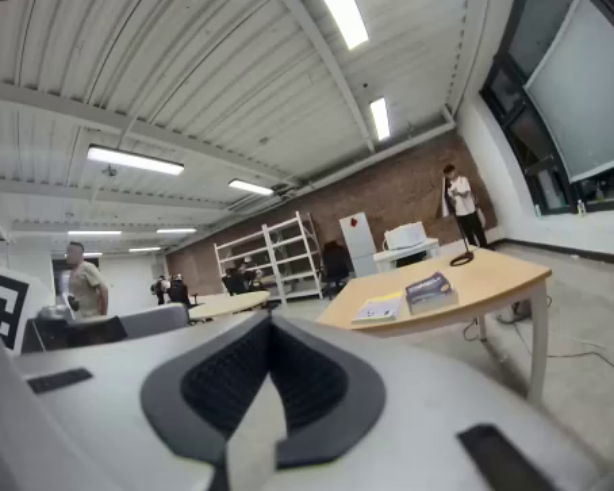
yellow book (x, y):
column 380, row 306
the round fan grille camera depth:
Not in the image
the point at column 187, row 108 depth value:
1.63 m
